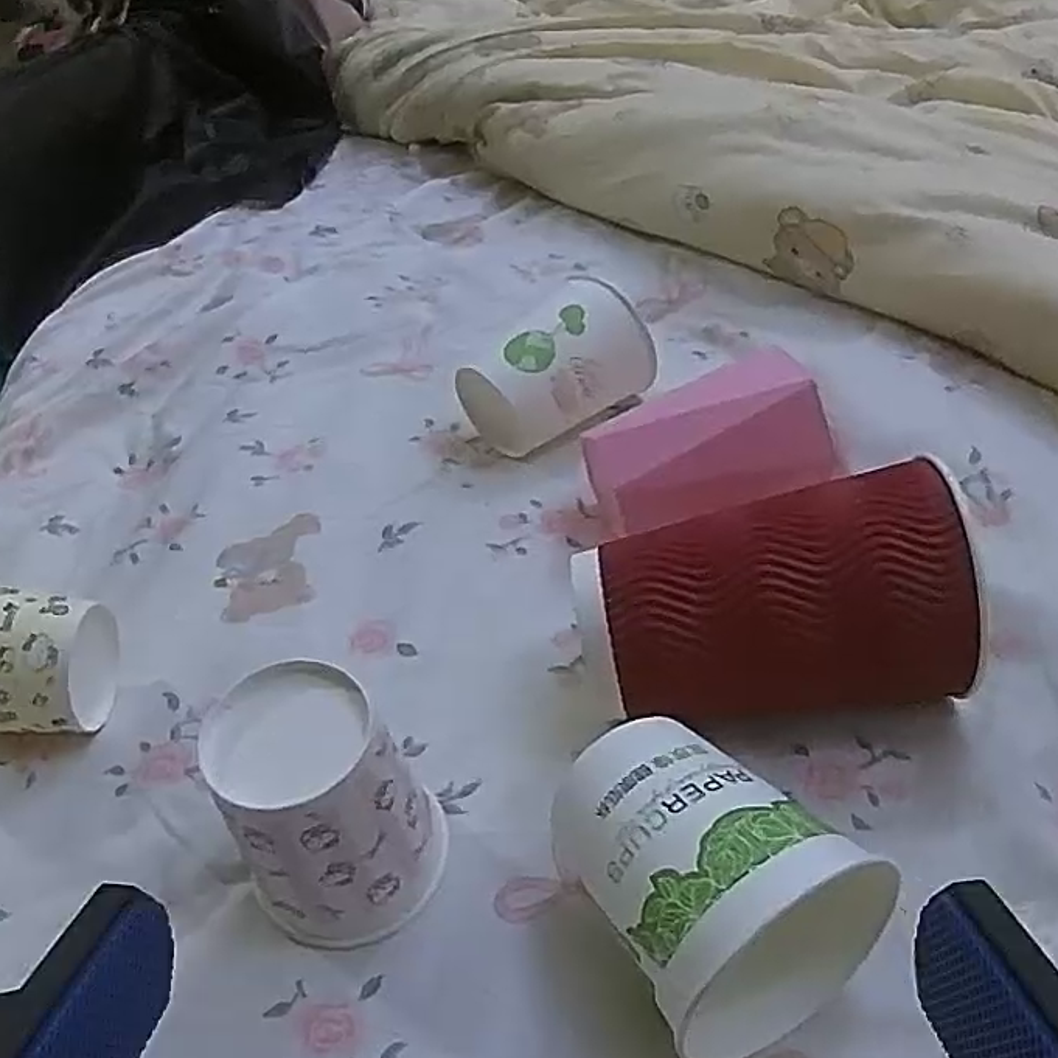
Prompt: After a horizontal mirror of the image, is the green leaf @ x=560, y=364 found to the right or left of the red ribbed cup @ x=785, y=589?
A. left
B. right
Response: B

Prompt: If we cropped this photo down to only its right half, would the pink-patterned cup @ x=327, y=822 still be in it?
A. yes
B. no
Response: B

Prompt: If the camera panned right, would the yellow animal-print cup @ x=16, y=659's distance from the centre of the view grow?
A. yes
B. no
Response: A

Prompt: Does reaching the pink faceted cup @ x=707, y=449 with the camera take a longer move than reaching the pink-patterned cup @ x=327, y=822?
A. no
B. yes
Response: B

